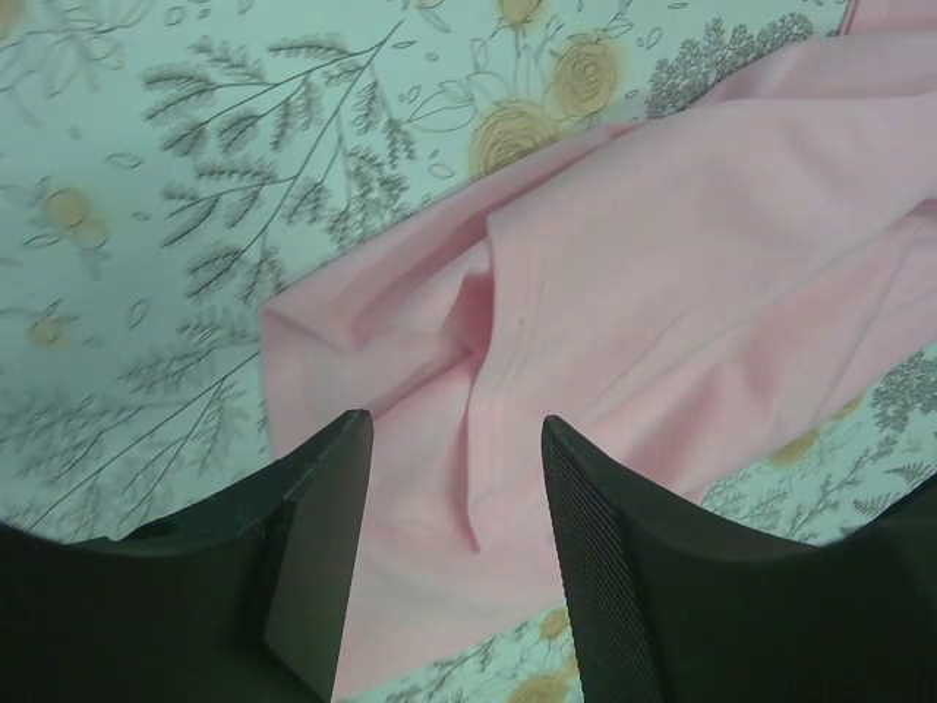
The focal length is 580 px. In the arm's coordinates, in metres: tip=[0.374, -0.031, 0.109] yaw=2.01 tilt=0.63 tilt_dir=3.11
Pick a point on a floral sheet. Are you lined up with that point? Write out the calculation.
Floral sheet: pixel (199, 150)
Spot straight below the gripper: (383, 333)
Offset right in the picture ≈ -0.059 m
Offset up in the picture ≈ 0.069 m
Picture right, in the arm's axes = (cos(yaw), sin(yaw)) = (cos(2.01), sin(2.01)) = (-0.425, 0.905)
Picture up, in the arm's axes = (-sin(yaw), cos(yaw)) = (-0.905, -0.425)
Move = offset right × picture right + offset up × picture up = -0.059 × (-0.425, 0.905) + 0.069 × (-0.905, -0.425) = (-0.037, -0.083) m
Goal = tip + move = (0.374, -0.031) + (-0.037, -0.083) = (0.337, -0.114) m
Distance to move = √((-0.037)² + (-0.083)²) = 0.091 m
Lined up (within 0.02 m)? 0.091 ≥ 0.02, so no
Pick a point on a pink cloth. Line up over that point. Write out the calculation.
Pink cloth: pixel (684, 284)
Spot straight below the gripper: (383, 333)
Offset right in the picture ≈ 0.121 m
Offset up in the picture ≈ 0.017 m
Picture right, in the arm's axes = (cos(yaw), sin(yaw)) = (cos(2.01), sin(2.01)) = (-0.425, 0.905)
Picture up, in the arm's axes = (-sin(yaw), cos(yaw)) = (-0.905, -0.425)
Move = offset right × picture right + offset up × picture up = 0.121 × (-0.425, 0.905) + 0.017 × (-0.905, -0.425) = (-0.067, 0.102) m
Goal = tip + move = (0.374, -0.031) + (-0.067, 0.102) = (0.307, 0.071) m
Distance to move = √((-0.067)² + 0.102²) = 0.122 m
Already lined up (within 0.02 m)? 0.122 ≥ 0.02, so no
